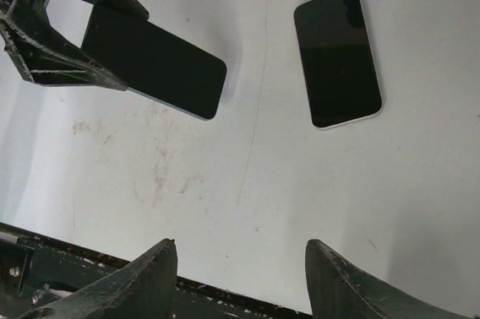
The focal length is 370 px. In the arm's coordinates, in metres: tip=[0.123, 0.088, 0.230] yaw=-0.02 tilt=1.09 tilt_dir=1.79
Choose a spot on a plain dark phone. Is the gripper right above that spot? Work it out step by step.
Plain dark phone: at (336, 55)
Going straight down, the gripper lands at: (341, 254)
Gap right in the image ~ 0.008 m
Gap up in the image ~ 0.202 m
Image right, in the arm's axes = (cos(yaw), sin(yaw)) = (cos(-0.02), sin(-0.02)) = (1.000, -0.020)
Image up, in the arm's axes = (-sin(yaw), cos(yaw)) = (0.020, 1.000)
Move = gap right * image right + gap up * image up = 0.008 * (1.000, -0.020) + 0.202 * (0.020, 1.000) = (0.012, 0.202) m
Target = tip + move = (0.123, 0.088) + (0.012, 0.202) = (0.135, 0.290) m
Length of the move = sqrt(0.012**2 + 0.202**2) = 0.202 m
Lined up (within 0.02 m)? 0.202 >= 0.02, so no
